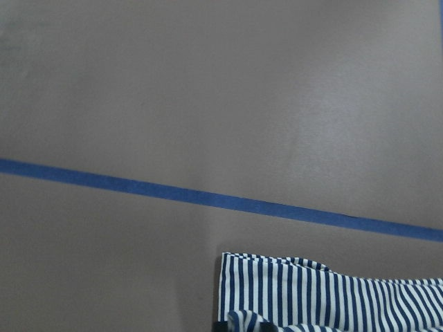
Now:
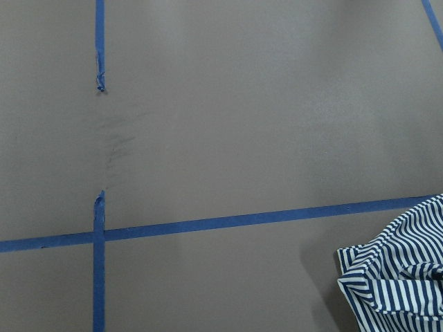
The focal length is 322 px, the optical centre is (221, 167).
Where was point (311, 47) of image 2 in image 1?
[236, 21]
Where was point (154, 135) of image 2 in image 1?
[24, 98]
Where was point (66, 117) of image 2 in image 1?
out of view
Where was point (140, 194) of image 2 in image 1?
out of view
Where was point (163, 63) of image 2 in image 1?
[55, 18]
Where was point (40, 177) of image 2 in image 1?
out of view
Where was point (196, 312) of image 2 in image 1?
[23, 316]
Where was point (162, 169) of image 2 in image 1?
[23, 139]
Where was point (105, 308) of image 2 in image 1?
out of view
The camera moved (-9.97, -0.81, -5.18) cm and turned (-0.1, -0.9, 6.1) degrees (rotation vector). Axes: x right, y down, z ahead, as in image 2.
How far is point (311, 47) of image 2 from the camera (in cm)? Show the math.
In image 1: (236, 21)
Lens distortion: small
Corrected for the turn = (236, 21) rotated by (0.1, 0.9, -6.1) degrees = (225, 19)
Parallax in x = 225 - 311 = -86 px
Pixels from centre = 225 - 221 = 4 px
Depth = (focal length * move right - pixels from centre * move ahead) / parallax = (322 * (-9.97) - 4 * (-5.18)) / (-86) = (-3210.34 - (-20.72)) / (-86) = -3189.62 / (-86) = 37.1 cm
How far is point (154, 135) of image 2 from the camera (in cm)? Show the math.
In image 1: (24, 98)
Lens distortion: small
Corrected for the turn = (24, 98) rotated by (0.1, 0.9, -6.1) degrees = (25, 119)
Parallax in x = 25 - 154 = -129 px
Pixels from centre = 25 - 221 = -196 px
Depth = (focal length * move right - pixels from centre * move ahead) / parallax = (322 * (-9.97) - (-196) * (-5.18)) / (-129) = (-3210.34 - 1015.28) / (-129) = -4225.62 / (-129) = 32.8 cm
